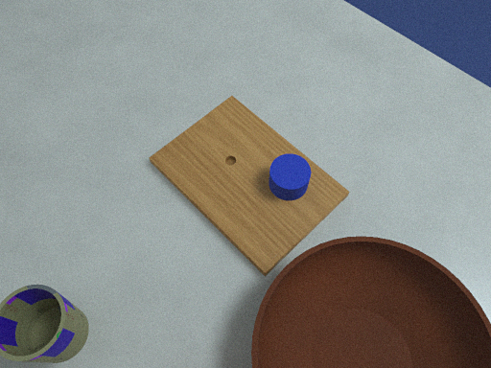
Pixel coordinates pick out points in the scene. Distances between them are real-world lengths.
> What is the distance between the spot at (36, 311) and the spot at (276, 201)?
About 0.209 m
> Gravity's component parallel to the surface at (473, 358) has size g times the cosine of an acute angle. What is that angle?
About 39°
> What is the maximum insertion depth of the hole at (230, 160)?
About 0.006 m
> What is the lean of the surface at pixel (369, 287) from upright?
About 62°
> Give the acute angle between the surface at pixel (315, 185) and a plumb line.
About 90°
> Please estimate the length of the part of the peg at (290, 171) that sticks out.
About 0.022 m
